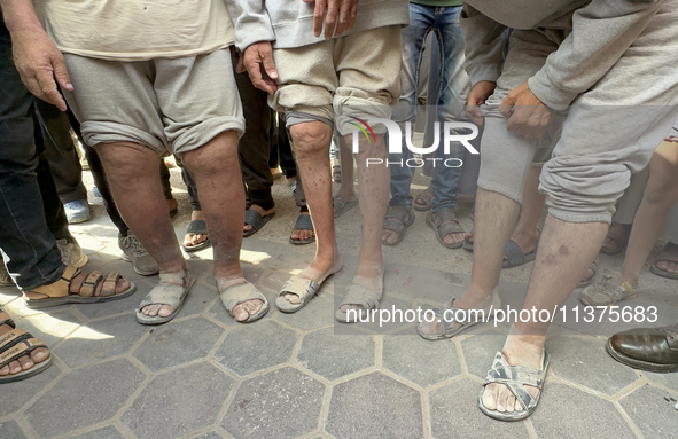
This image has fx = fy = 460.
How wide should I open the fingers to get around the grey rubber sandal near column 452, row 322? Report lengths in m. No need to be exact. Format: JSON
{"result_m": 0.1}
How long is the brown leather sandal near column 83, row 294 from one end to the other? Report lengths in m. No need to be exact. Format: JSON
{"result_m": 0.3}
How wide is the brown leather sandal near column 83, row 294, for grasping purposes? Report lengths in m. No need to be exact. Format: JSON
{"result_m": 0.1}
hey which is further back, the grey rubber sandal near column 452, row 322 or the blue jeans near column 442, row 102
Format: JSON
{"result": "blue jeans"}
Next, the distance between the brown leather sandal near column 83, row 294 and the blue jeans near column 442, row 102. Report lengths in m. No need to be exact. Format: JSON
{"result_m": 1.4}
